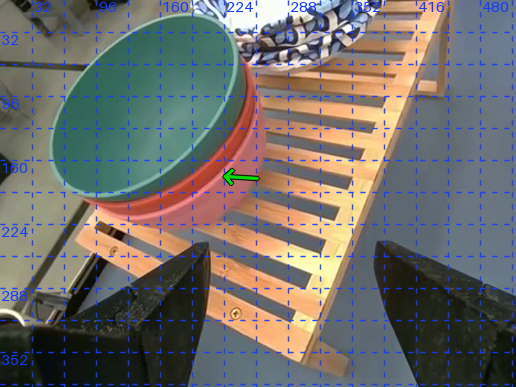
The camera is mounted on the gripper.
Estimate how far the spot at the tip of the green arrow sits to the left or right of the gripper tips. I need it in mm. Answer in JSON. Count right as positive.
{"right_mm": -32}
